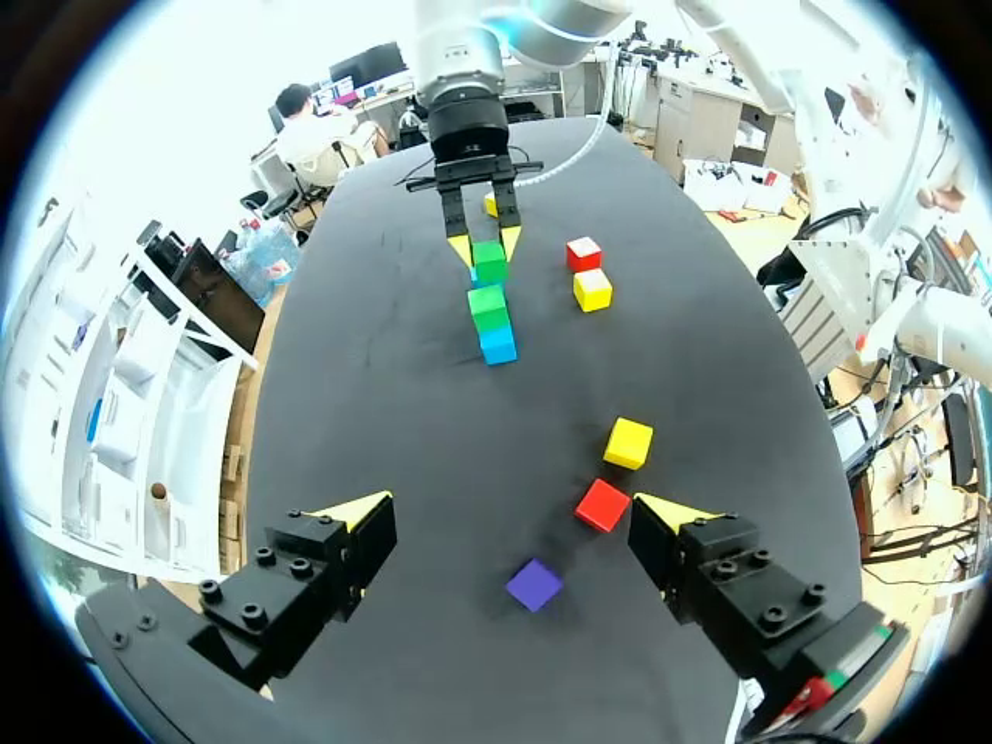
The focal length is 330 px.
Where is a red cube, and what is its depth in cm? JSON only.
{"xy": [603, 504], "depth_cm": 22.1}
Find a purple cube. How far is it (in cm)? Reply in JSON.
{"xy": [533, 583], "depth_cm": 20.0}
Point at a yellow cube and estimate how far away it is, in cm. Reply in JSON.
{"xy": [630, 440], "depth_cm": 23.9}
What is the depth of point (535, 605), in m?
0.19
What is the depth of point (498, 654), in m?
0.20
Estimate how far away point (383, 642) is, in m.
0.20
